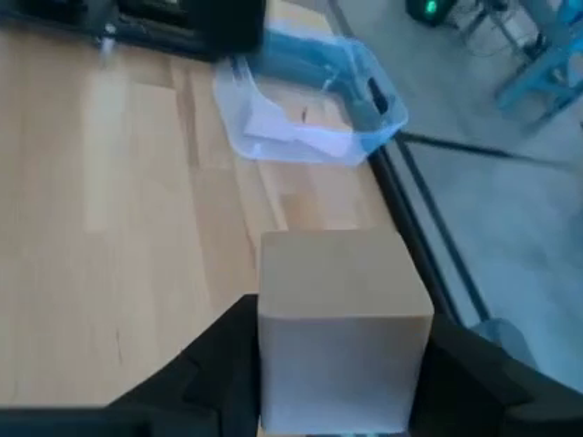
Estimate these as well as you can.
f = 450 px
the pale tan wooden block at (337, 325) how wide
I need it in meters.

The estimated width of the pale tan wooden block at (337, 325) is 0.030 m.

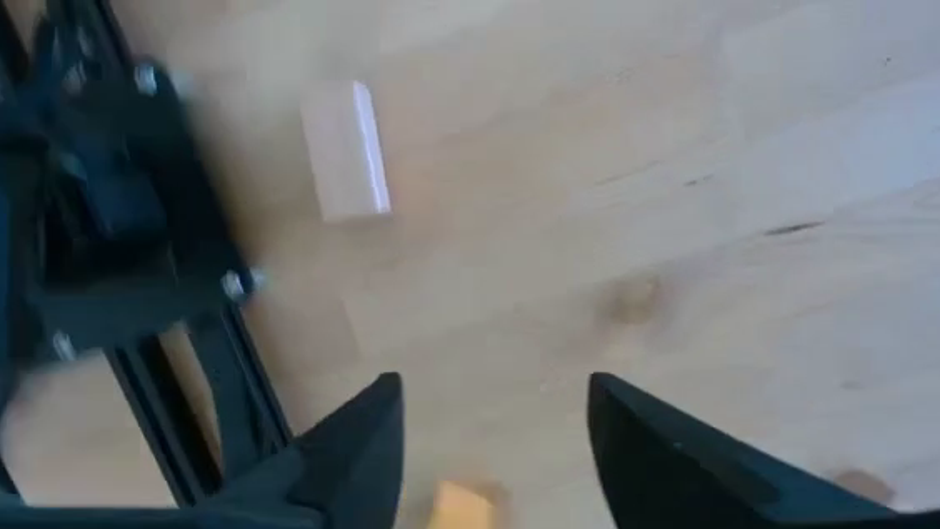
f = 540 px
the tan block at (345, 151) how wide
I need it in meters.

The estimated width of the tan block at (345, 151) is 0.036 m.

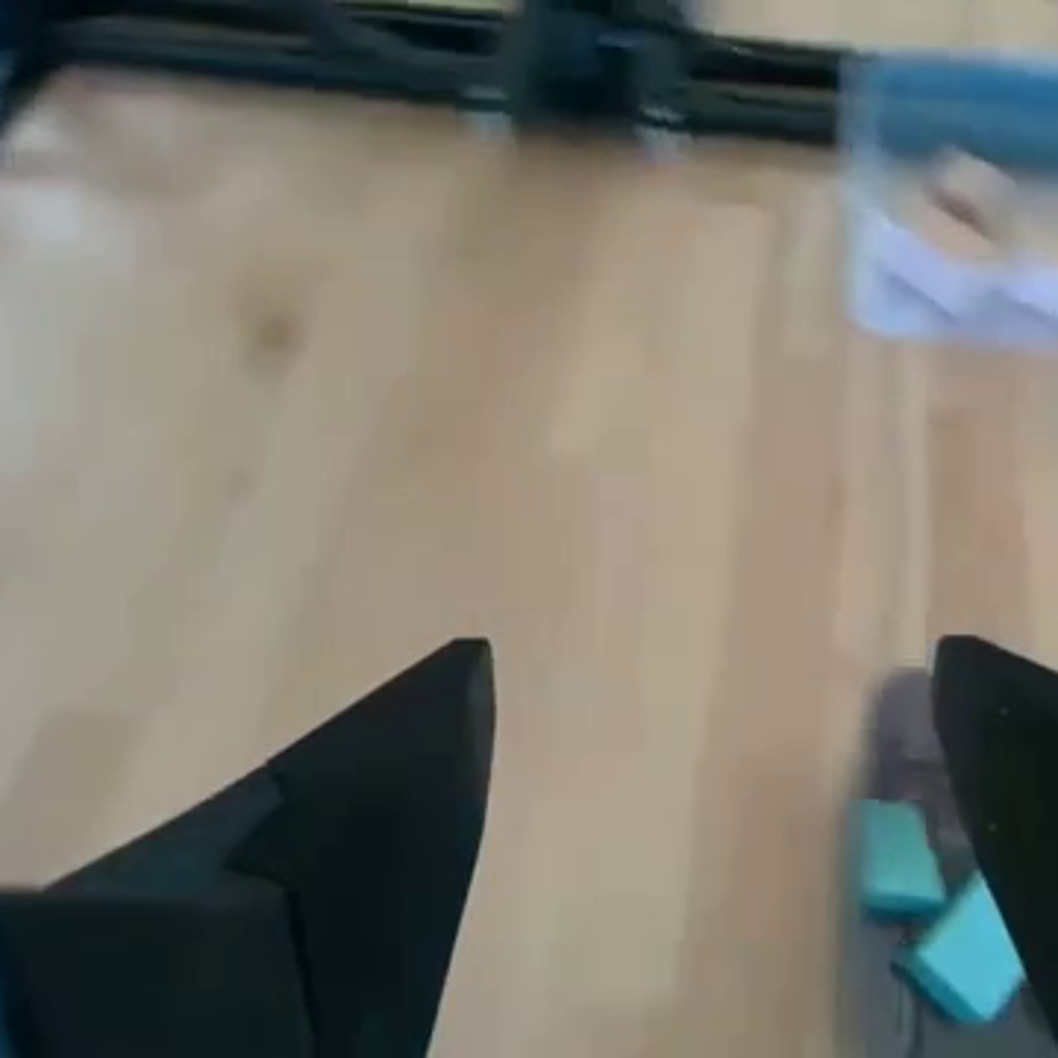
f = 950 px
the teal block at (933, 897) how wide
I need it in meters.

The estimated width of the teal block at (933, 897) is 0.028 m.

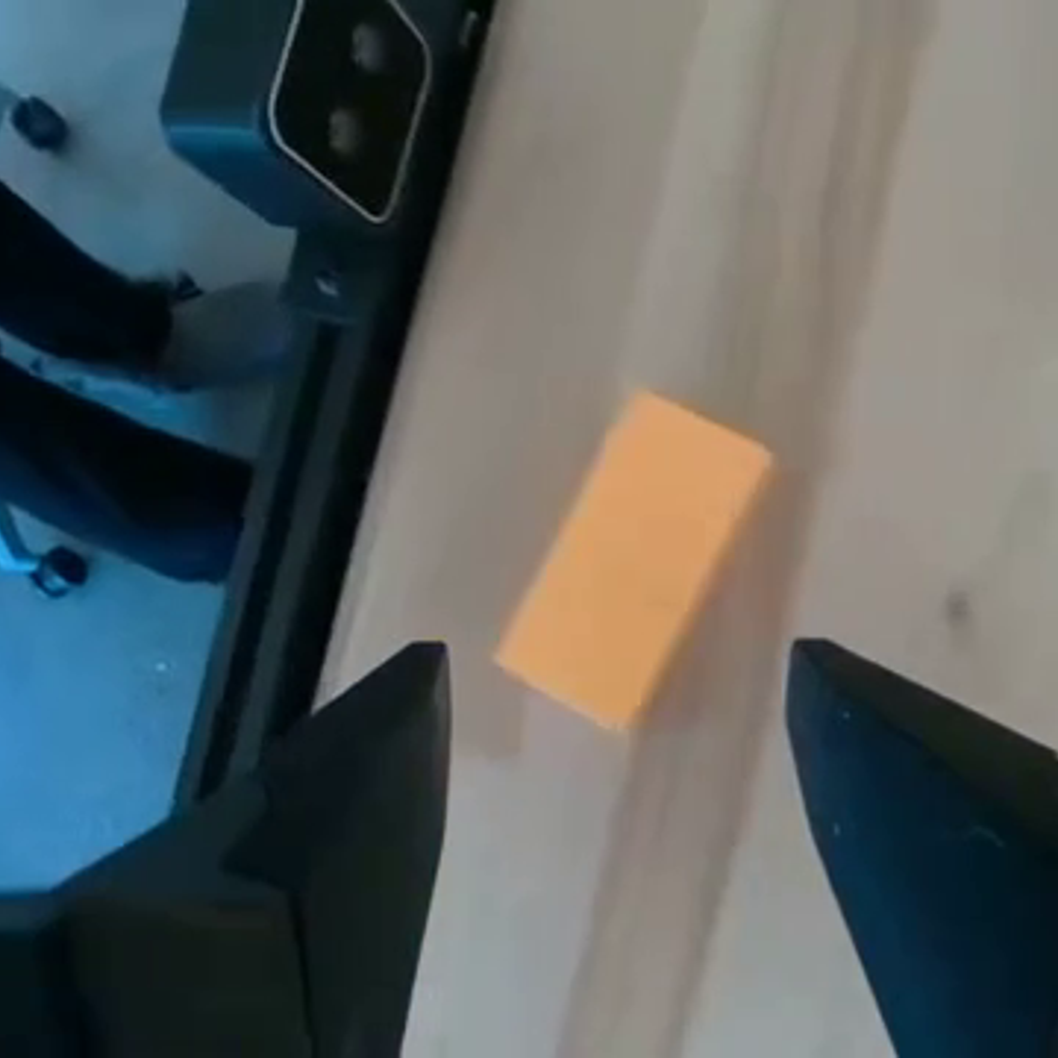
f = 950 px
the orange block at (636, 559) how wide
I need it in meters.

The estimated width of the orange block at (636, 559) is 0.032 m.

